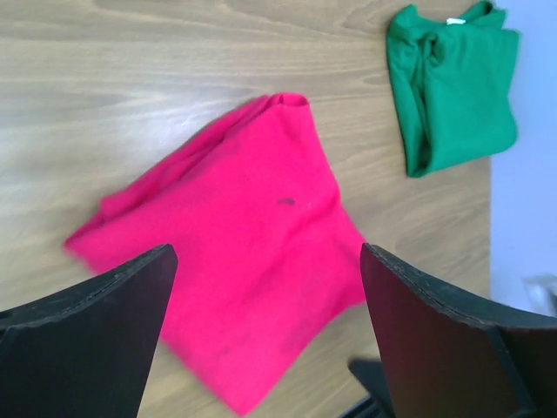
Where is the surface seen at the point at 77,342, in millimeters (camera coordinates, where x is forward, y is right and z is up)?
(79, -48, -30)

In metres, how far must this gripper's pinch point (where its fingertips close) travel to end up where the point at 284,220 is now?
0.151

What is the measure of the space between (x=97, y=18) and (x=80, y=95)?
5.6cm

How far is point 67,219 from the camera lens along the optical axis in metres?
0.244

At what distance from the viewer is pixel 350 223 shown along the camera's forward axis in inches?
14.14

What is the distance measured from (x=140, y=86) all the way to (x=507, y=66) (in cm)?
49.5

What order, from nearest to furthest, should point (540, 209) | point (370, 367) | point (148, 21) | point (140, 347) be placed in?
point (140, 347), point (148, 21), point (370, 367), point (540, 209)

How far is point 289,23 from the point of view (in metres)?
0.323

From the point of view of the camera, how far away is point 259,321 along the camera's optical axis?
30.6cm

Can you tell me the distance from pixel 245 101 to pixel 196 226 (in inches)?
4.93

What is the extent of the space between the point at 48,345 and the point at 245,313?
23.6 centimetres

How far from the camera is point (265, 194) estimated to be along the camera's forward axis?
0.289m

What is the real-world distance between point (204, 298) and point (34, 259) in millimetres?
122

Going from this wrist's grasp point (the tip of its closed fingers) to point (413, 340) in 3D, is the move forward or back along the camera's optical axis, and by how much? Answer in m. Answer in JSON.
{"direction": "back", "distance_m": 0.056}

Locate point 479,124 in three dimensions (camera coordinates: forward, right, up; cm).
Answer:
(44.2, 26.0, 11.6)

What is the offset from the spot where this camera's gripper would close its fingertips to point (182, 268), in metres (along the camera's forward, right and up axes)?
(0.113, -0.070, -0.026)

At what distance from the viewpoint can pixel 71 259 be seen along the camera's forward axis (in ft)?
0.815

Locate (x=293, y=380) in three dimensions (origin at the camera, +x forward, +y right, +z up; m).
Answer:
(0.379, 0.014, -0.187)

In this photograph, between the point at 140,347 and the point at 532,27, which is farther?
the point at 532,27

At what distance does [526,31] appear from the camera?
49.6 cm

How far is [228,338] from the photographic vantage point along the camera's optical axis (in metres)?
0.289

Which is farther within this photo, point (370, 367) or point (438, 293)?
point (370, 367)

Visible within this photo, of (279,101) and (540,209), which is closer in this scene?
(279,101)

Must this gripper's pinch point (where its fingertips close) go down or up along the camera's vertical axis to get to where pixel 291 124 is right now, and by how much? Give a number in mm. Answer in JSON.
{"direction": "up", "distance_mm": 93}

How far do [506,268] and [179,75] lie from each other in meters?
0.630

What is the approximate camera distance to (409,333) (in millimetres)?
97

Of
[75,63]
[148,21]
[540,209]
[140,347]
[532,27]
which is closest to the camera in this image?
[140,347]
